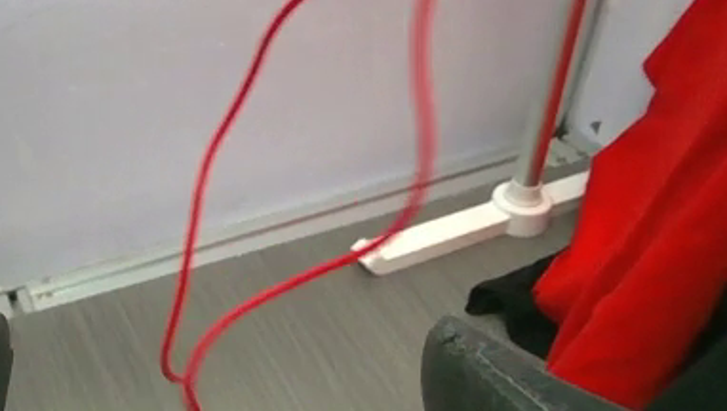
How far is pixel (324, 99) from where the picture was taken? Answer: Maybe 83.1 cm.
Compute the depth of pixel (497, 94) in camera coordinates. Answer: That's 95.7 cm.
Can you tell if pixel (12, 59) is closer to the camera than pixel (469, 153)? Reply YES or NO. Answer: YES
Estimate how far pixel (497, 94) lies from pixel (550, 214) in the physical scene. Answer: That's roughly 18.4 cm.
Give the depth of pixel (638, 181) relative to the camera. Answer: It's roughly 75.2 cm from the lens.
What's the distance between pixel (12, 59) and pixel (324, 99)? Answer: Straight line: 31.2 cm.
